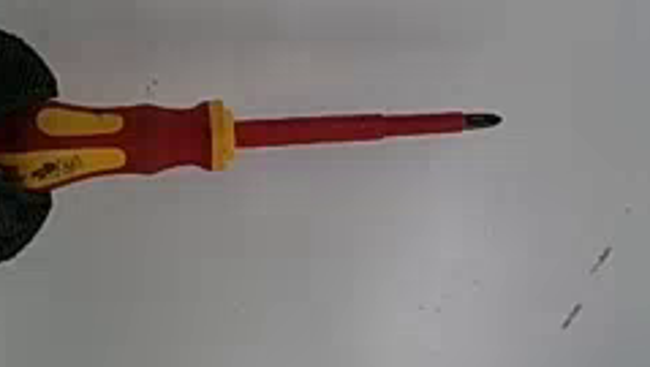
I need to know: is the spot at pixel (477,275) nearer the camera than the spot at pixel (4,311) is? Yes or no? No.
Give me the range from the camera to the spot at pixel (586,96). 11.4 inches.
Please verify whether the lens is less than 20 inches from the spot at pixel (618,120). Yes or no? Yes.
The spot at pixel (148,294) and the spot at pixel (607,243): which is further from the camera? The spot at pixel (607,243).
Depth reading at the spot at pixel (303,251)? 11.0 inches.
